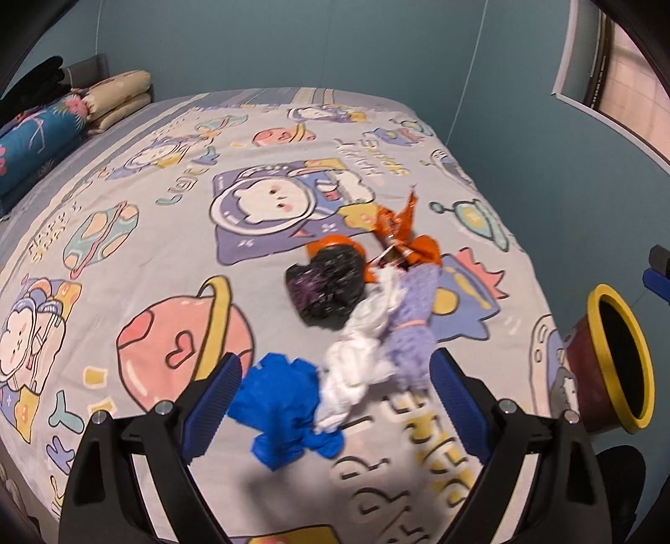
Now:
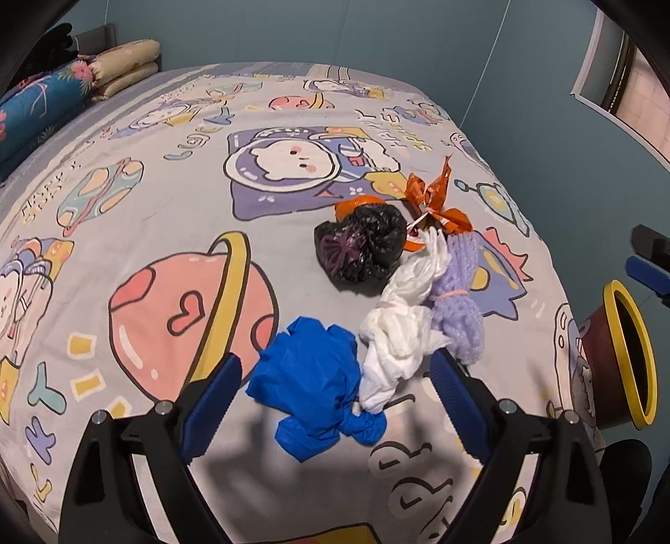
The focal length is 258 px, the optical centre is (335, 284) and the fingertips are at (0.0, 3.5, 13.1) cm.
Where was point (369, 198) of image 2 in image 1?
[335, 238]
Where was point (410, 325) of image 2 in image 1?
[362, 357]
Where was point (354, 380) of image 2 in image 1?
[311, 404]
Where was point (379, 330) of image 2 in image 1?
[336, 361]
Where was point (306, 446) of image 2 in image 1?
[276, 458]
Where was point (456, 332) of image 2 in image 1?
[405, 361]
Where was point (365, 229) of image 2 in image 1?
[325, 272]
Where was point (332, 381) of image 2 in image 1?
[289, 406]
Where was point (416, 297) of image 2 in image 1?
[371, 331]
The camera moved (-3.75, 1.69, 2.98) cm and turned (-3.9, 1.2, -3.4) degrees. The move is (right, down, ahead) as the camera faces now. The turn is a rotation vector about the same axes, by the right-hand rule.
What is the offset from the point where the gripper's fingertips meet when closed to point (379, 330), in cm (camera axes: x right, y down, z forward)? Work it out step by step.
Same point in image 1: (336, 361)
Lens distortion: small
Without the rotation = (336, 361) rotated by (3.9, -1.2, 3.4) degrees = (327, 342)
Parallax in x = 327 - 379 = -52 px
Pixels from centre = 327 - 335 = -8 px
Depth = (focal length * move right - pixels from centre * move ahead) / parallax = (258 * (-3.75) - (-8) * 2.98) / (-52) = (-967.5 - (-23.84)) / (-52) = -943.66 / (-52) = 18.1 cm
Right of the camera = (x - centre x) * depth / focal length = (379 - 335) * 18.1 / 258 = 3.1 cm
Down from the camera = (y - centre y) * depth / focal length = (330 - 284) * 18.1 / 258 = 3.2 cm
From the fingertips = (right, down, depth) - fingertips = (3.1, 3.2, 18.1) - (0.0, 3.5, 13.1) = (3.1, -0.3, 5.0) cm
Between the fingers? no
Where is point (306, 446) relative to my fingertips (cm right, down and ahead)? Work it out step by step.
Same point in image 1: (276, 458)
Lens distortion: too large to triangulate
Depth ≈ 13.6 cm
Right of the camera ≈ -1.8 cm
Down from the camera ≈ 10.0 cm
From the fingertips = (right, down, depth) - fingertips = (-1.8, 10.0, 13.6) - (0.0, 3.5, 13.1) = (-1.8, 6.5, 0.5) cm
Between the fingers? no
